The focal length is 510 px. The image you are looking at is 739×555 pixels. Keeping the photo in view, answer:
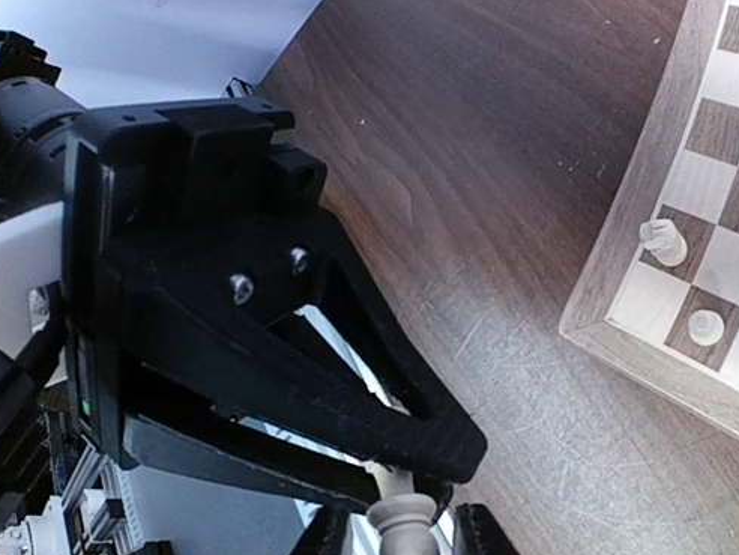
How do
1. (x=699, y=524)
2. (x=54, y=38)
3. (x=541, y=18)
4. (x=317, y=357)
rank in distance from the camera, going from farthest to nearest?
(x=54, y=38) > (x=541, y=18) > (x=699, y=524) > (x=317, y=357)

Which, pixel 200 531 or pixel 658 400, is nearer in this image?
pixel 658 400

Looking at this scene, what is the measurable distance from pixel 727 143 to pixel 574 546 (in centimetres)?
22.2

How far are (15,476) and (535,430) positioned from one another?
25.2 cm

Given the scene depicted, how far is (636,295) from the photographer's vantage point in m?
0.220

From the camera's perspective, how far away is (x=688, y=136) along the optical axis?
21.1 centimetres

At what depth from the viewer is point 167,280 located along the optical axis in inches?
3.82

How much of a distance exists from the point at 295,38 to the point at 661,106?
0.433 meters

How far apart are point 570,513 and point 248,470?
0.679ft

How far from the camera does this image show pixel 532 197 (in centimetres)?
29.7

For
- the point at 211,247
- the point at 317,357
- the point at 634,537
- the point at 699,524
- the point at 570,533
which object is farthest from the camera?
the point at 570,533

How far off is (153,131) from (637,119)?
10.25 inches

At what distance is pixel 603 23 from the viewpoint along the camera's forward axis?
27.8cm

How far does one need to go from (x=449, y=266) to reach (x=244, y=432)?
238 mm

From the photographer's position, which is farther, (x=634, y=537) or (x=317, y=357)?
(x=634, y=537)

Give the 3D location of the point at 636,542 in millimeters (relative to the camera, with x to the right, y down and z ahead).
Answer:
(134, 138, 213)

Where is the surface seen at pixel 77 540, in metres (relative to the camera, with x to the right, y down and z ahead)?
(-0.513, 0.462, 0.712)

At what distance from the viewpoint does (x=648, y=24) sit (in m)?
0.256

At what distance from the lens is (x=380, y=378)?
12.3 centimetres

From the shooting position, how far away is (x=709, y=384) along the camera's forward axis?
7.37 inches

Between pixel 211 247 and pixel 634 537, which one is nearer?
pixel 211 247

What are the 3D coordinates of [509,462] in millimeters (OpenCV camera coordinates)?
(80, 107, 274)

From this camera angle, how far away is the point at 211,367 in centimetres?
9.8
